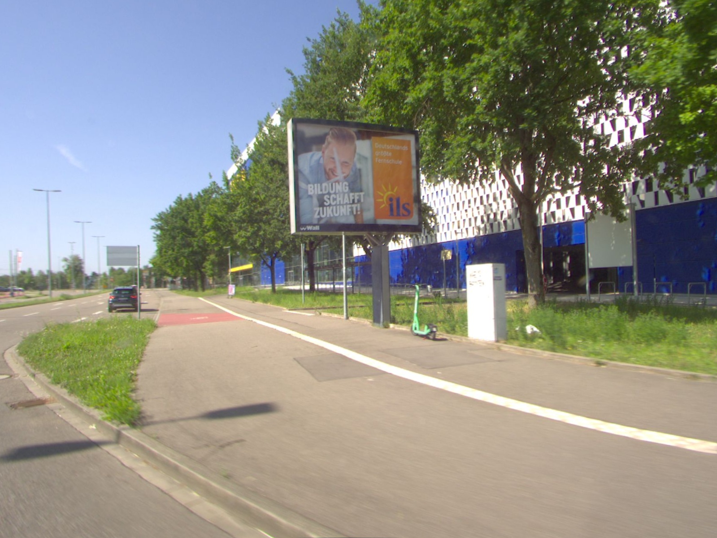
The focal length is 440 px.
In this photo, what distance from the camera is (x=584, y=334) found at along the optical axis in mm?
9099

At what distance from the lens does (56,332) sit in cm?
1246

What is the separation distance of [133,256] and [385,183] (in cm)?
1011

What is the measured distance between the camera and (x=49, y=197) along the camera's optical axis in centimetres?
4908

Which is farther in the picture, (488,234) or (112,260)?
(488,234)

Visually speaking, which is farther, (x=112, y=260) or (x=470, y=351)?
(x=112, y=260)

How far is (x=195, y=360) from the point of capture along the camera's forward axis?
7.89 meters

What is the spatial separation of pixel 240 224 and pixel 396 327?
26.1 metres

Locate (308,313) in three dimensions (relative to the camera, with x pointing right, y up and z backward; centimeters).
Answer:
(-212, -181, -1832)

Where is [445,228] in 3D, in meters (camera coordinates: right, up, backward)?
(7.84, 3.50, -40.29)

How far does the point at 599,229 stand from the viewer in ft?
66.0

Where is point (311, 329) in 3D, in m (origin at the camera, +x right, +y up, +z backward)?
(-1.30, -1.61, -12.13)

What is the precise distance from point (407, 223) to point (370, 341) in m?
4.18

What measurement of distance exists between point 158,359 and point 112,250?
955 cm

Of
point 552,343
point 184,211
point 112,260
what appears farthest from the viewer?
point 184,211

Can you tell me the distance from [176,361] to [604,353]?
7.28 meters

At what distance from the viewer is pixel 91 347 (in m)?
9.64

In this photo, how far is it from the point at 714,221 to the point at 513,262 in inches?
504

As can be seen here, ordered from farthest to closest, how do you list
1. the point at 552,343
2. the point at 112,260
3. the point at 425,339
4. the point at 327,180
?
the point at 112,260
the point at 327,180
the point at 425,339
the point at 552,343

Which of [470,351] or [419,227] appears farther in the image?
[419,227]

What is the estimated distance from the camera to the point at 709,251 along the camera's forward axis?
22.4 m

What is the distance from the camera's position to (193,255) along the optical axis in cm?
6717

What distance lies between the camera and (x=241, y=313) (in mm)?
20832
